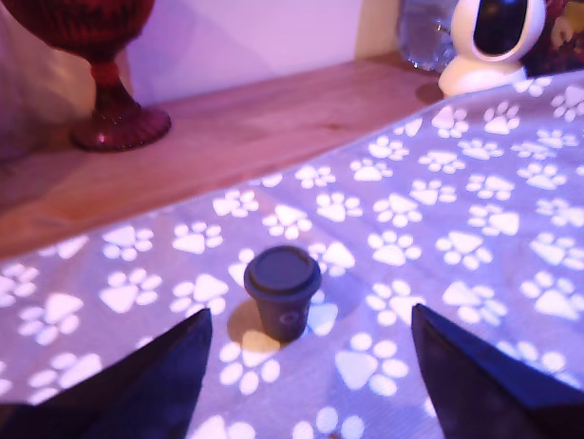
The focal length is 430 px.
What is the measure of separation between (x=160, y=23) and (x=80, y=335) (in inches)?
13.22

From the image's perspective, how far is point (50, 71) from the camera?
408 mm

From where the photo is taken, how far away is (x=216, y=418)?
0.181 meters

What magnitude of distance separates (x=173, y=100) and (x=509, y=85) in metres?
0.335

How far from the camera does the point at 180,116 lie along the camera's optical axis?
1.444ft

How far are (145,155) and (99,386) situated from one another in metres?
0.318

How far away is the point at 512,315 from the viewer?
220mm

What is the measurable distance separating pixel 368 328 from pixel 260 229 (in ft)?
0.335

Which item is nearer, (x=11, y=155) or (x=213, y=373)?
(x=213, y=373)

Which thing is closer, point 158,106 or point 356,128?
point 356,128

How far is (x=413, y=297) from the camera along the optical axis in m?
0.232

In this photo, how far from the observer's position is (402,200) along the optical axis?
304 millimetres

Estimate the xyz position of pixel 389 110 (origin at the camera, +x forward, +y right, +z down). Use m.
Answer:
(0.434, 0.099, -0.110)

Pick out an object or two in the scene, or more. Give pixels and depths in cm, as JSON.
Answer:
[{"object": "paw-print cloth", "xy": [480, 229], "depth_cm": 27.7}]

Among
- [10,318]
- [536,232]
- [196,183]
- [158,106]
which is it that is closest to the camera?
[10,318]

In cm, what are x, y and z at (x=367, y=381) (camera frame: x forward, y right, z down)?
(19.3, 3.4, 7.3)

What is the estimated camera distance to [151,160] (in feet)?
1.210

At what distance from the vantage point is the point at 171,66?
46.1 cm
